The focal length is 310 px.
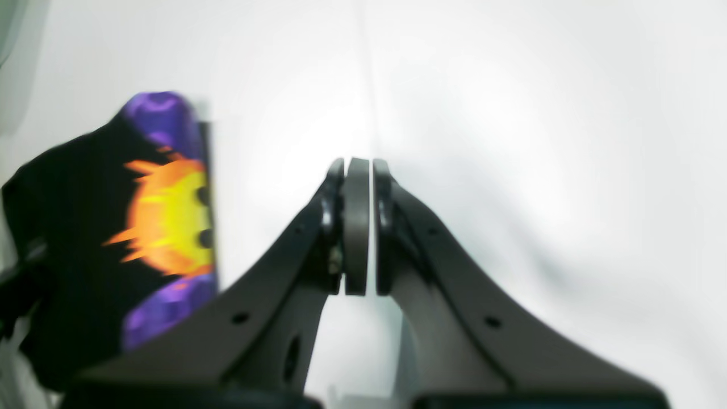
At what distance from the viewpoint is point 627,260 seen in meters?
0.154

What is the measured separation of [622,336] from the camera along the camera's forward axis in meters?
0.152

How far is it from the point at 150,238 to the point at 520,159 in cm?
23.7

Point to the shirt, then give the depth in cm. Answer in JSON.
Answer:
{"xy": [154, 221], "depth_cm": 20.9}

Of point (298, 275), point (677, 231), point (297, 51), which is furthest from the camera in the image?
point (297, 51)

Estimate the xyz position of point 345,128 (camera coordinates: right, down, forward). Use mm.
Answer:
(-13, -51, 209)

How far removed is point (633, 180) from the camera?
15.7cm

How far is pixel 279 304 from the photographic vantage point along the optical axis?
6.1cm

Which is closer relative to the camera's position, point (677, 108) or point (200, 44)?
point (677, 108)

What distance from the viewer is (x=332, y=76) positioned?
215 mm

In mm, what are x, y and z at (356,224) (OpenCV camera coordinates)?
(-2, 6, 90)

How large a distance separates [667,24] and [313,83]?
0.204 m

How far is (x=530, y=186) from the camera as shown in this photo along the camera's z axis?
171 millimetres

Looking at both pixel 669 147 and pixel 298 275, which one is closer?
pixel 298 275

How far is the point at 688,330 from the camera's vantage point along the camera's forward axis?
0.145 metres

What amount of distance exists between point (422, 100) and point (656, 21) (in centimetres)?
12.6

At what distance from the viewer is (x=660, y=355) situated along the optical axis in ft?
0.482

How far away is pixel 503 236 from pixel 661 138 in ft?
0.299
